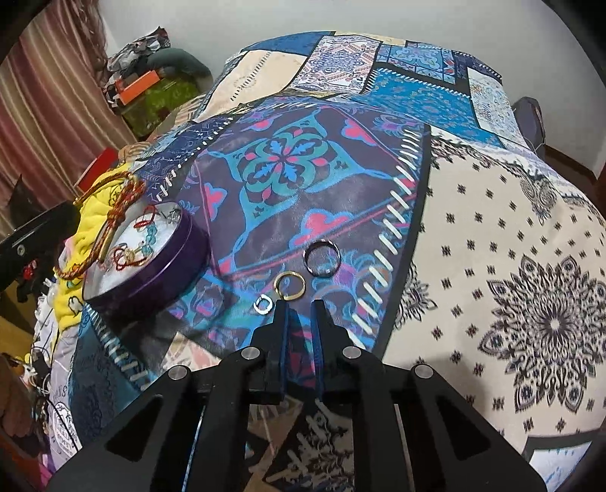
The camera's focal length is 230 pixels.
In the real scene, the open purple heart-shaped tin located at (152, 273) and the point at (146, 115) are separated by 65 in, point to point.
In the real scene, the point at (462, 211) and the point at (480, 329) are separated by 3 in, point to point.
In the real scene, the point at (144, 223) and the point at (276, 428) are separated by 7 in, point to point.
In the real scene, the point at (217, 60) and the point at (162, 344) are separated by 69 in, point to point.
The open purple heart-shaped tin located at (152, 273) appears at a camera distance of 5 in.
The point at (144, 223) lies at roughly 6 in from the camera.
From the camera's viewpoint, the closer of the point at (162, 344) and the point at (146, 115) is the point at (162, 344).
